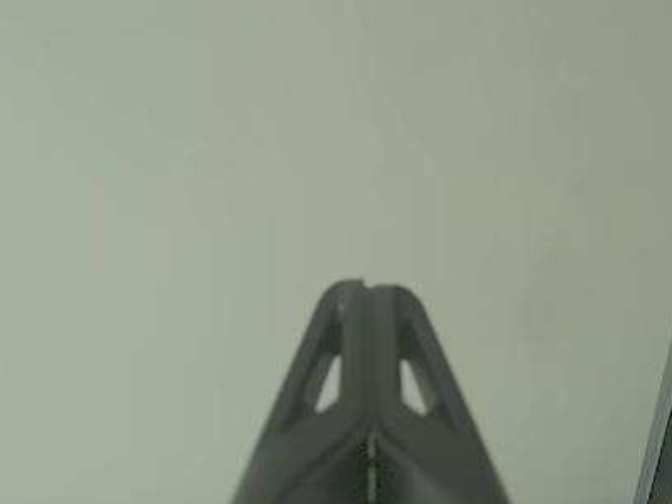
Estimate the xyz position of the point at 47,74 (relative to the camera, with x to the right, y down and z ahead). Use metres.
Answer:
(-0.265, -0.163, 0.749)

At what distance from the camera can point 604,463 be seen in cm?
107.9

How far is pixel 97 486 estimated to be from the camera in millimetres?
1040

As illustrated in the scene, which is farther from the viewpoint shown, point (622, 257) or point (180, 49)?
point (622, 257)

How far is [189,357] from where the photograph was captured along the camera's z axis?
36.91 inches

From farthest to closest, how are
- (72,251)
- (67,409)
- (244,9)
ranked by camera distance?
(67,409)
(72,251)
(244,9)

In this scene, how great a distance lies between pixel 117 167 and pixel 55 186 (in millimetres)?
65

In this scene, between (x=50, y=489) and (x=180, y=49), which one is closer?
(x=180, y=49)

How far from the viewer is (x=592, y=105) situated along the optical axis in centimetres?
79.7

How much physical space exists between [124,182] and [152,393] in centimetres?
27.8

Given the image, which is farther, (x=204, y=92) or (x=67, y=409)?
(x=67, y=409)

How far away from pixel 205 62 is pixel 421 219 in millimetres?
273

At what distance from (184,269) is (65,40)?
0.865 ft

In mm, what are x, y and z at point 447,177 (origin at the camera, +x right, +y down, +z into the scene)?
(114, -76, 832)

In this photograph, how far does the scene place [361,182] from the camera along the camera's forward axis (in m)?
0.829

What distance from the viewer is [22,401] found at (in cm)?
95.4

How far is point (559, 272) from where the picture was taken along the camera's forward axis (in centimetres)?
90.5

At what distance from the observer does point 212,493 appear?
3.435 ft

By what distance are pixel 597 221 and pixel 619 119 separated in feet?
0.385

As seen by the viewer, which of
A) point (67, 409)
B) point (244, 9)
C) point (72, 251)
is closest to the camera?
point (244, 9)

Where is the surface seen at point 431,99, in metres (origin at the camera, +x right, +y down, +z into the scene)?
(0.091, -0.147, 0.784)

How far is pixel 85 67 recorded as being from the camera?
0.748 metres

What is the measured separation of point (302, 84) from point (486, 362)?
41.0 cm
